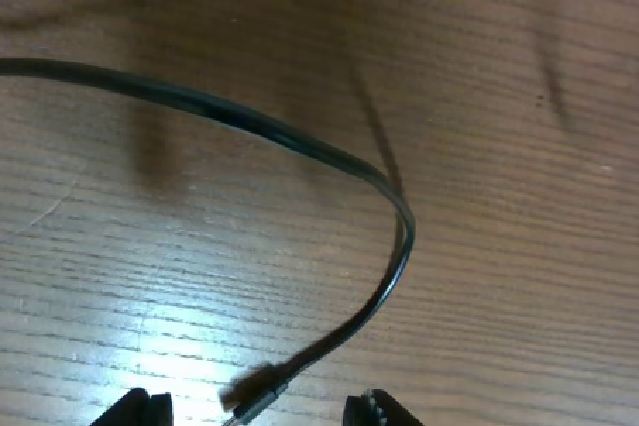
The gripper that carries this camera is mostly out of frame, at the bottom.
**Tell me whether the jaws would still fall short of the plug seen at (x=257, y=390) once pushed 3 cm along their axis.**
yes

